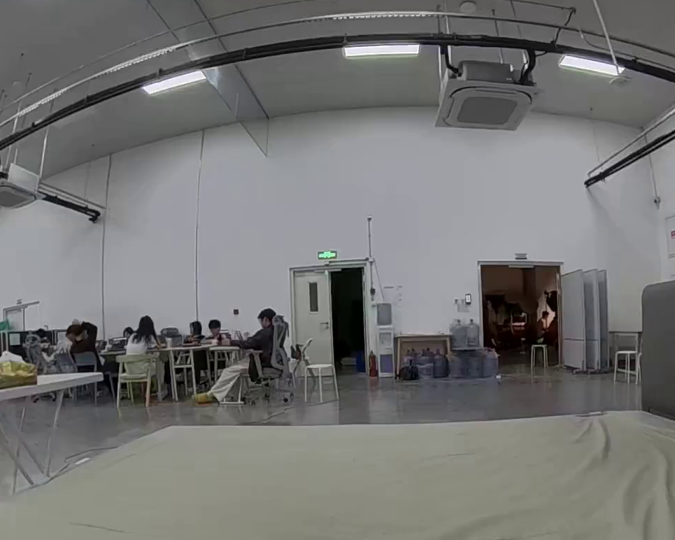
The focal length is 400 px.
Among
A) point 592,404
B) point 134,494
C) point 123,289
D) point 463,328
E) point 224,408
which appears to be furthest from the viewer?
point 123,289

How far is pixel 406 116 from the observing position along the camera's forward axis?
772.3 centimetres

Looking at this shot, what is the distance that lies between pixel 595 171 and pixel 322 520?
8.669 metres

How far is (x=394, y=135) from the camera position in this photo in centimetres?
769.8

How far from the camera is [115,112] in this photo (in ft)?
22.978

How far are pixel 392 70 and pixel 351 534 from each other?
7281 millimetres

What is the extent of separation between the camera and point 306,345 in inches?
273.48

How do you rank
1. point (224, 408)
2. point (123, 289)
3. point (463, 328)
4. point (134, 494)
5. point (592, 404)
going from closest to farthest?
point (134, 494), point (592, 404), point (224, 408), point (463, 328), point (123, 289)

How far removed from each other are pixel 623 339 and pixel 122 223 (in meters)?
10.266

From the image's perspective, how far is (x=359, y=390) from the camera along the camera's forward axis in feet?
18.357

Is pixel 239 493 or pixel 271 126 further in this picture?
pixel 271 126

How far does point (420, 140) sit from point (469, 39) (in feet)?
13.644

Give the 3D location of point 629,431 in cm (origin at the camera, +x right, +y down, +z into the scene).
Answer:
(90.8, 46.6, 93.3)

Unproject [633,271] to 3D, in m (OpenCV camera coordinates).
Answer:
(5.921, -0.285, 6.631)

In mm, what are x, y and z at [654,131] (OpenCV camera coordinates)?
(6343, -3365, 6381)

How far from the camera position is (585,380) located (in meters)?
5.077

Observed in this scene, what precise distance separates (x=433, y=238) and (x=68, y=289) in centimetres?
817.4

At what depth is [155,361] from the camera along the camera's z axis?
514.6 centimetres

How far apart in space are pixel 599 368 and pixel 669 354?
5.716 m

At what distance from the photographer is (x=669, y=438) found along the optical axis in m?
0.804

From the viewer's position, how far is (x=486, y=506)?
61.8 cm

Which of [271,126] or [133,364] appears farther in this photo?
[271,126]

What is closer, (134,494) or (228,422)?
(134,494)
